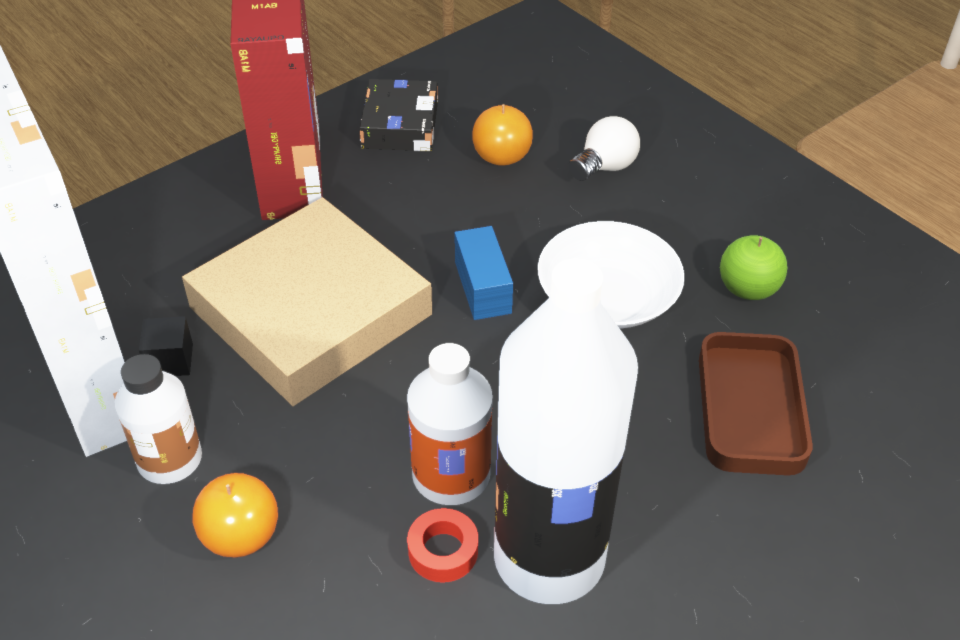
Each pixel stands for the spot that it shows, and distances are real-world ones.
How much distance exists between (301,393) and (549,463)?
1.074 ft

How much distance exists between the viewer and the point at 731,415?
997mm

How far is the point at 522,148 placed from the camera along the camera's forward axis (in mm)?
1196

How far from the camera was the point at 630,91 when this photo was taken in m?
1.32

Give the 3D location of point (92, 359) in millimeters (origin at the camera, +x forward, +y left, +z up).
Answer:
(896, 302, -31)

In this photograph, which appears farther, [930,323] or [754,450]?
[930,323]

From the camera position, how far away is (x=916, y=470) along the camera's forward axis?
0.96m

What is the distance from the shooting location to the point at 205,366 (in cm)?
103.4

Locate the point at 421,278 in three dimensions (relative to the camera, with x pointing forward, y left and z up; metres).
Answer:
(1.051, 0.053, 0.038)

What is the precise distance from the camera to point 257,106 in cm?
106.2

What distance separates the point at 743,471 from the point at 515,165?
435 millimetres

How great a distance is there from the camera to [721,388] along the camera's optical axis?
40.06 inches

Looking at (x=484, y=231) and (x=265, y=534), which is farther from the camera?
(x=484, y=231)

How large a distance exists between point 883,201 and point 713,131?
649 mm

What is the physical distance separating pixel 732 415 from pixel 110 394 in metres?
0.52

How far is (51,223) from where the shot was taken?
2.604 ft

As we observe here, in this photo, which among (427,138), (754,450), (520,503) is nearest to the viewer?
(520,503)
